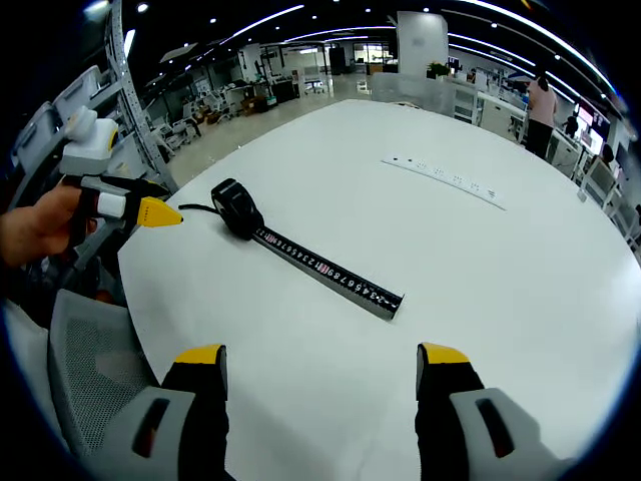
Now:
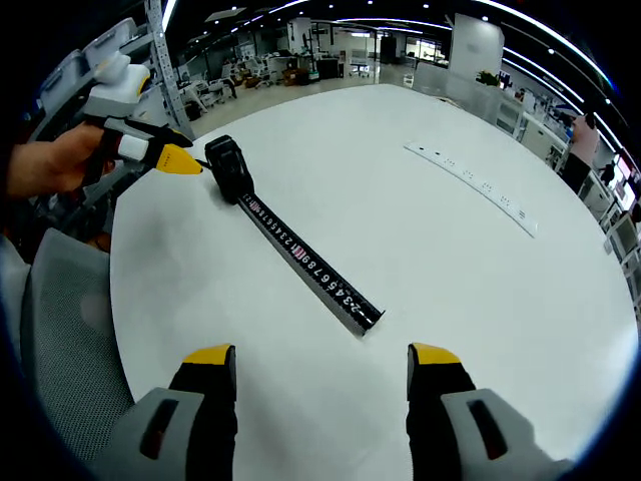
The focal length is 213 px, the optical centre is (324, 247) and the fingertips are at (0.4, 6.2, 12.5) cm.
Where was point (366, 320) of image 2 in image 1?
[391, 306]
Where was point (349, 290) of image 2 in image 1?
[372, 287]
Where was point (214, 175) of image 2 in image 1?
[223, 218]
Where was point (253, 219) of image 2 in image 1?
[273, 250]
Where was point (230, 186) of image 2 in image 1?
[244, 225]
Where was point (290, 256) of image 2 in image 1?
[317, 272]
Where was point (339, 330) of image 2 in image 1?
[368, 320]
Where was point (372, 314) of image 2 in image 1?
[394, 300]
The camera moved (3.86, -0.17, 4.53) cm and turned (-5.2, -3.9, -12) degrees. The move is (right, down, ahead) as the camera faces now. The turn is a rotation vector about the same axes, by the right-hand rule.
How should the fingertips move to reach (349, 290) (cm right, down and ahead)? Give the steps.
Same point in image 1: (372, 287)
Lens distortion: small
With the camera's turn undone = (372, 287) rotated by (5.2, 3.9, 12) degrees = (379, 278)
Shift in x = 379 - 349 = 30 px
Pixels from centre = 379 - 324 = 55 px
Depth = (focal length * move right - pixels from centre * move ahead) / shift = (213 * 3.86 - 55 * 4.53) / 30 = (822.18 - 249.15) / 30 = 573.03 / 30 = 19.1 cm
Right of the camera = (x - centre x) * depth / focal length = (349 - 324) * 19.1 / 213 = 2.2 cm
Down from the camera = (y - centre y) * depth / focal length = (290 - 247) * 19.1 / 213 = 3.9 cm
From the fingertips = (right, down, depth) - fingertips = (2.2, 3.9, 19.1) - (0.4, 6.2, 12.5) = (1.8, -2.3, 6.6) cm
Would closing now pinch that exact spot? no
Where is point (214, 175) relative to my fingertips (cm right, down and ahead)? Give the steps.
Same point in image 1: (223, 218)
Lens distortion: too large to triangulate
Depth by eye ≈ 26.0 cm
Right of the camera ≈ -15.4 cm
Down from the camera ≈ -10.1 cm
From the fingertips = (right, down, depth) - fingertips = (-15.4, -10.1, 26.0) - (0.4, 6.2, 12.5) = (-15.8, -16.3, 13.5) cm
Would closing now pinch that exact spot? no
